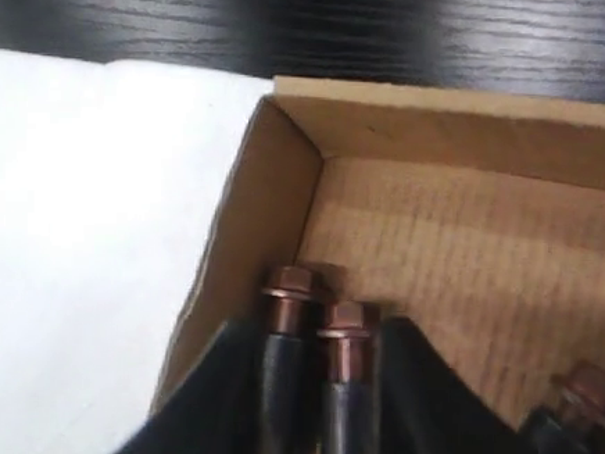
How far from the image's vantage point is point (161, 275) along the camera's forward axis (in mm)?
233

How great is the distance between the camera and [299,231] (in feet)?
0.687

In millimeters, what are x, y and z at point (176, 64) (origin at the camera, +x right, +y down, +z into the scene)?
(-47, -60, 251)

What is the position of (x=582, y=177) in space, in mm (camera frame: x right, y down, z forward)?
(71, -13, 172)

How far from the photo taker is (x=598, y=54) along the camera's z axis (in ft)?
0.607

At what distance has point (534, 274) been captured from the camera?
17.9 cm

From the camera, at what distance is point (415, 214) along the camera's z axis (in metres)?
0.197

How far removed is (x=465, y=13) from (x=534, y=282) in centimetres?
8.5

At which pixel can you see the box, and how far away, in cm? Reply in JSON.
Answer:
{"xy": [483, 136], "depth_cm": 16.8}

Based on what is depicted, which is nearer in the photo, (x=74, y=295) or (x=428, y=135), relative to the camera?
(x=428, y=135)

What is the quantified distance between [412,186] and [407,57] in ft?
0.142

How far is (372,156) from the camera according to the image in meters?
0.204

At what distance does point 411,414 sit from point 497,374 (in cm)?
9.9

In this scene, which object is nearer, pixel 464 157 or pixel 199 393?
pixel 199 393

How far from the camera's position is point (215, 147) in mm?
234

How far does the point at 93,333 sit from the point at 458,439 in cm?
18.5

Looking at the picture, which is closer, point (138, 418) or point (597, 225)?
point (597, 225)

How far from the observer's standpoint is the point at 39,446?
0.242 metres
